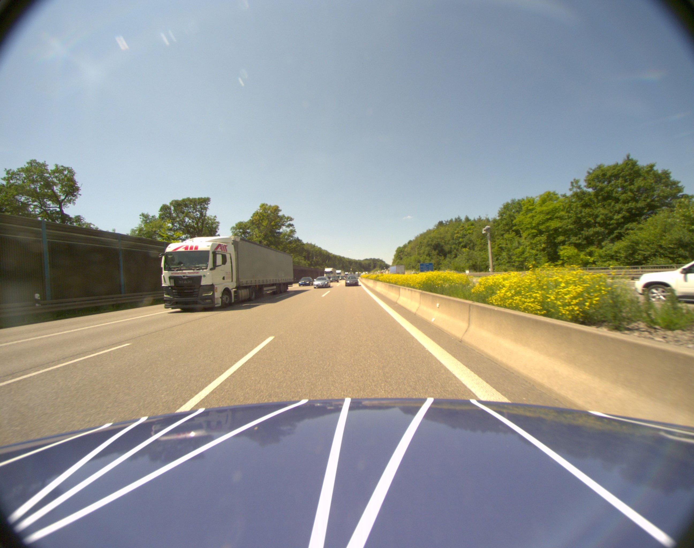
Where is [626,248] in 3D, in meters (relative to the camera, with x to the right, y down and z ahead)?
(22.95, -2.28, 20.11)

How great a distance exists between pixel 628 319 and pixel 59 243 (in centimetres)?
2185

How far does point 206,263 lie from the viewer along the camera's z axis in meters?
13.7

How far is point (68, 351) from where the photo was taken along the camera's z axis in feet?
20.0

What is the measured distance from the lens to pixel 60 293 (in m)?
12.9

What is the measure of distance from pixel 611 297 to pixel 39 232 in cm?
2107

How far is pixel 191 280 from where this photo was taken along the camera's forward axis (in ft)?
37.8

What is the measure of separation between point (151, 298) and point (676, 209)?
3907 cm

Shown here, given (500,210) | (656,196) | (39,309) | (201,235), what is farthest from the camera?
(201,235)

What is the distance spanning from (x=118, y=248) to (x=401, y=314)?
1913cm

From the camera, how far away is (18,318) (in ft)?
33.5

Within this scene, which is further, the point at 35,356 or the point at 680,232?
the point at 680,232

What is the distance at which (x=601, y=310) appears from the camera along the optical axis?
3.47 m

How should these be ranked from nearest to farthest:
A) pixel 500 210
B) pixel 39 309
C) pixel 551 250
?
pixel 39 309
pixel 551 250
pixel 500 210

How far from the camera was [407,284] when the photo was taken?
1147cm

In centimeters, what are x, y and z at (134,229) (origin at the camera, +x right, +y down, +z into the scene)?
(-5019, -1118, 5724)

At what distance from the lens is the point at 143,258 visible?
18.3 m

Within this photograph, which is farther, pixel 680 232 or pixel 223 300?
pixel 680 232

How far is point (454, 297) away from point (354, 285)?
2643 centimetres

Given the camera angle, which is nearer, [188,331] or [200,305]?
[188,331]

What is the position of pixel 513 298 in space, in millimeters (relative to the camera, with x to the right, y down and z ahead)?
(2937, 391, 4327)

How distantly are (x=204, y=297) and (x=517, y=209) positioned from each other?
67.8m

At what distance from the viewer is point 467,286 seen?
29.5 ft
